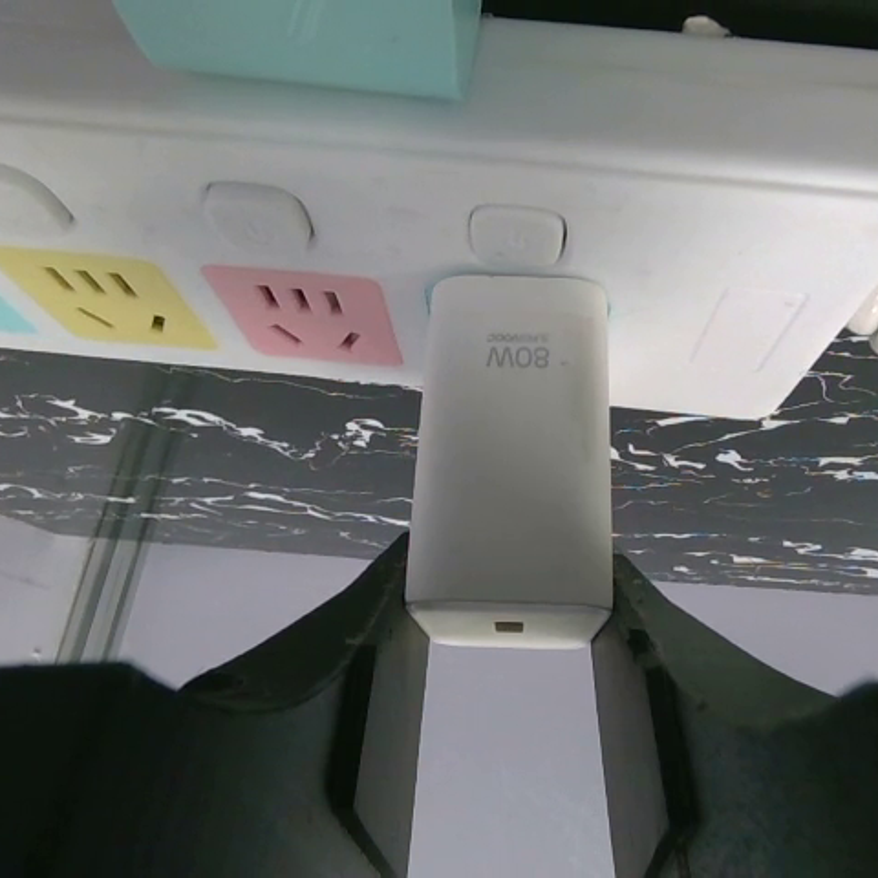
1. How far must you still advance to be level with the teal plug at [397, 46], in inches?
0.4 inches.
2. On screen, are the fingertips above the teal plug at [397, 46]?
No.
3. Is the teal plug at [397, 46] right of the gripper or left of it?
Left.
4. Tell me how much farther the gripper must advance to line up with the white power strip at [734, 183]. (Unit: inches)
0.4 inches.
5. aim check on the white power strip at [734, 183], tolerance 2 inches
No.
